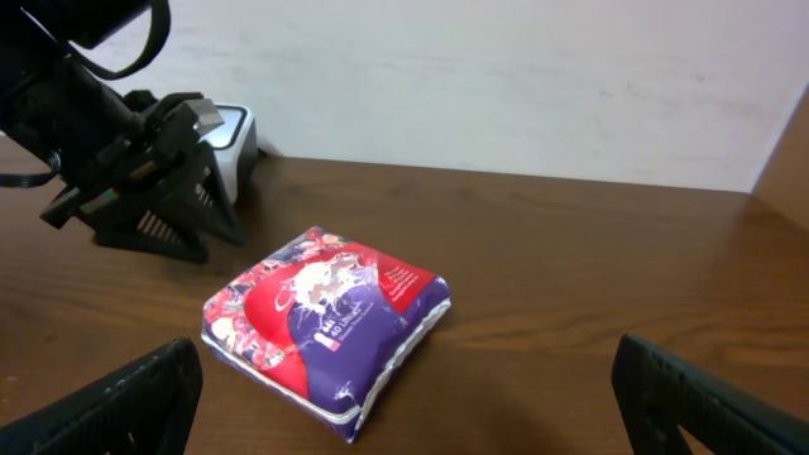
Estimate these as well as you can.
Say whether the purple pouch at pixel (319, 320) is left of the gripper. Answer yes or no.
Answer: yes
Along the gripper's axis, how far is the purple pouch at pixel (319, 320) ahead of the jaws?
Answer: About 13.2 cm, forward only.
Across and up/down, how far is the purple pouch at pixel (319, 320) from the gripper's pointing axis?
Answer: You'd move 5.1 cm left and 8.5 cm down.
